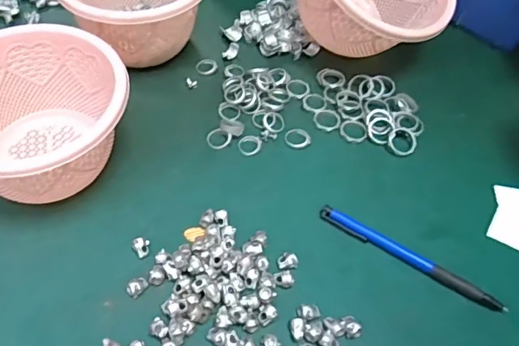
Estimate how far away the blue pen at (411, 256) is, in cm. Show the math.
Edges: (321, 209), (506, 310)
Real size across the view ~ 15.9 cm
Size in the image = sqrt((506 - 321)**2 + (310 - 209)**2) = 211 px
Focal length ~ 480 px
Distance from the camera = focal length * real size / size in the image = 480 * 15.9 / 211 = 36.2 cm
